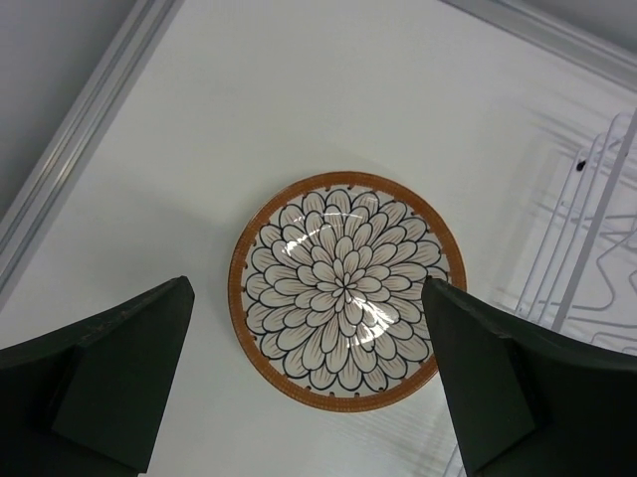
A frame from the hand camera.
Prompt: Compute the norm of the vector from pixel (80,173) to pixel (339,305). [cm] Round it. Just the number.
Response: 27

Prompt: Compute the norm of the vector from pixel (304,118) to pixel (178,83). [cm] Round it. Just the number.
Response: 13

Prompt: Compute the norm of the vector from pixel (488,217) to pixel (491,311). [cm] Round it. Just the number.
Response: 30

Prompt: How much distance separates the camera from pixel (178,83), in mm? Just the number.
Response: 382

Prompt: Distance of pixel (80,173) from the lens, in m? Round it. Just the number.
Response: 0.37

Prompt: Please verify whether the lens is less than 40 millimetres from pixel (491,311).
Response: no

